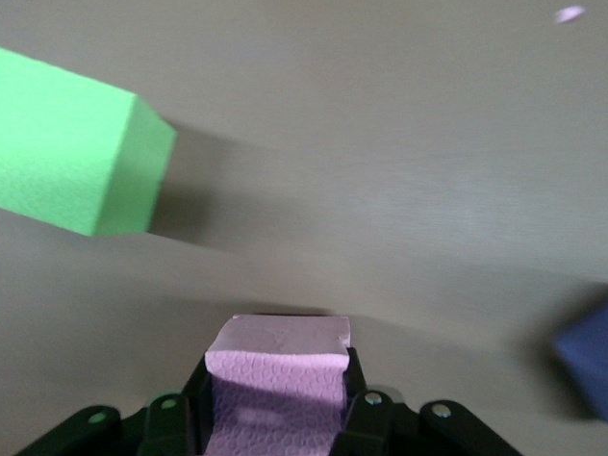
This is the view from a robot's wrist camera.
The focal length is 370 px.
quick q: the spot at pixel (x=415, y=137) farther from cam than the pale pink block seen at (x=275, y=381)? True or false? true
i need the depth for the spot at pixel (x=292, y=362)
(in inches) approx. 5.3 inches
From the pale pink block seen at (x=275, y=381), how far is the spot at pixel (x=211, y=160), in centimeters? approx. 12.5 centimeters
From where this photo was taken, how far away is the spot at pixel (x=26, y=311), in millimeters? approx. 208 millimeters
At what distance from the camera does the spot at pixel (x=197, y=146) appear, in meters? approx. 0.206 meters
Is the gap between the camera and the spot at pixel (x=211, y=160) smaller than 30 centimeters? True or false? true
